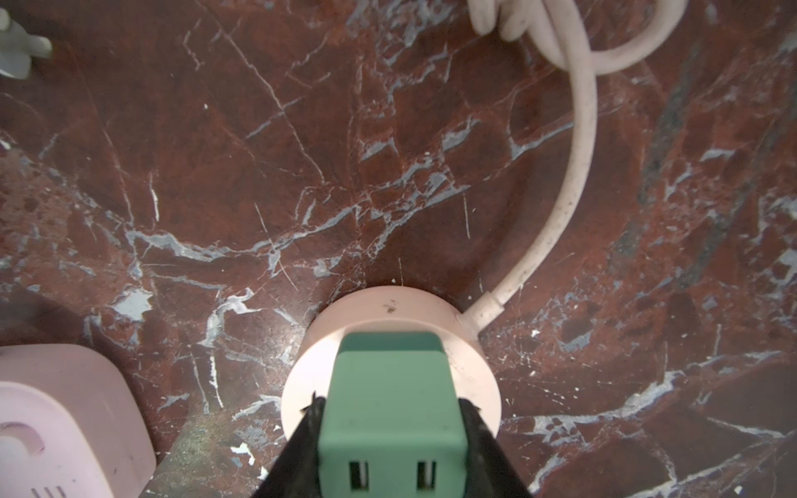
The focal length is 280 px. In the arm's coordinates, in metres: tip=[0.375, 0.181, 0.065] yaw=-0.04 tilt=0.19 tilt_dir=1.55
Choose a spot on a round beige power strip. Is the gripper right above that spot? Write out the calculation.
Round beige power strip: pixel (391, 308)
Spot straight below the gripper: (385, 411)
Gap right in the image ≈ 0.003 m
Gap up in the image ≈ 0.021 m
Image right, in the arm's axes = (cos(yaw), sin(yaw)) = (cos(-0.04), sin(-0.04)) = (0.999, -0.040)
Image up, in the arm's axes = (-sin(yaw), cos(yaw)) = (0.040, 0.999)
Move = gap right × image right + gap up × image up = 0.003 × (0.999, -0.040) + 0.021 × (0.040, 0.999) = (0.004, 0.021) m
Target = tip + move = (0.375, 0.181) + (0.004, 0.021) = (0.379, 0.202) m
Length of the move = √(0.004² + 0.021²) = 0.021 m
Lined up (within 0.02 m)? 0.021 ≥ 0.02, so no
